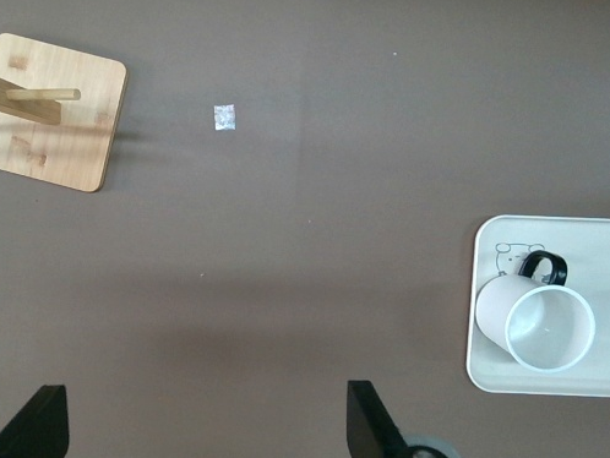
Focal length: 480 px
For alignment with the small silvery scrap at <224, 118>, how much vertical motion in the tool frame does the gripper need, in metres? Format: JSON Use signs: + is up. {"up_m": 0.142}
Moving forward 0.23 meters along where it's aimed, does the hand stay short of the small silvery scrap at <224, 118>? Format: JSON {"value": true}
